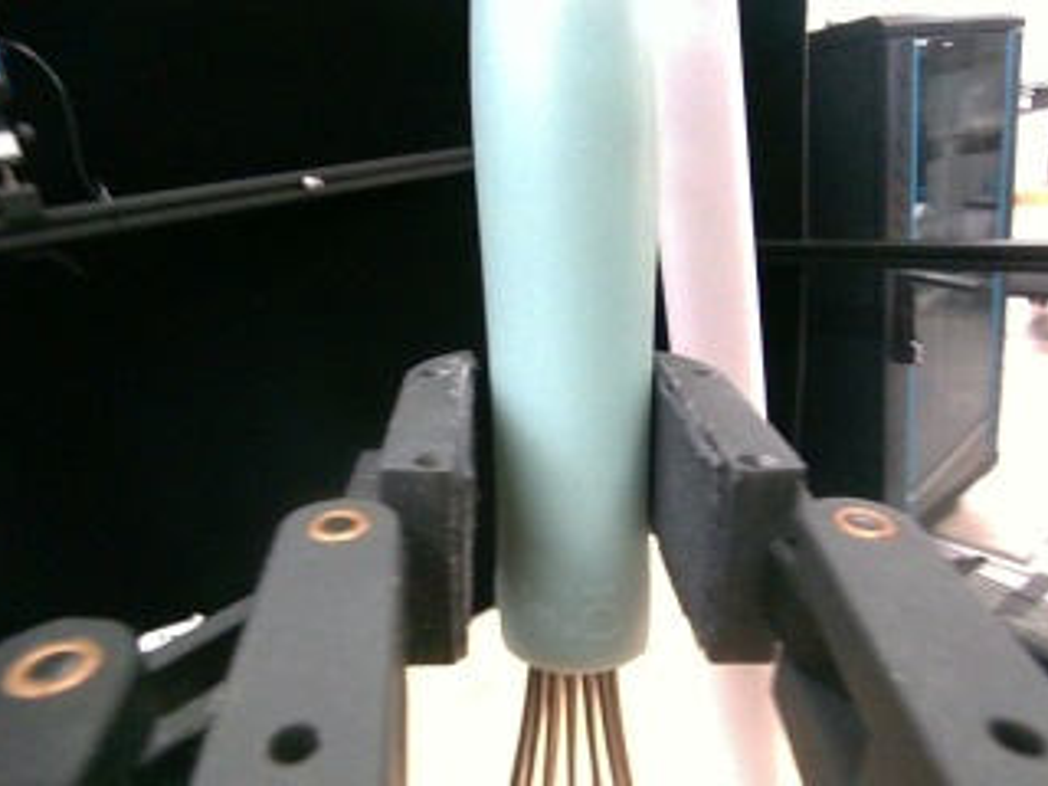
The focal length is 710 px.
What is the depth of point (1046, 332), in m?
3.001
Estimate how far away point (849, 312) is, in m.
1.379
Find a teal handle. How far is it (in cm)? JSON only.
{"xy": [561, 60], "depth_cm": 8.3}
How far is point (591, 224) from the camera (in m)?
0.088
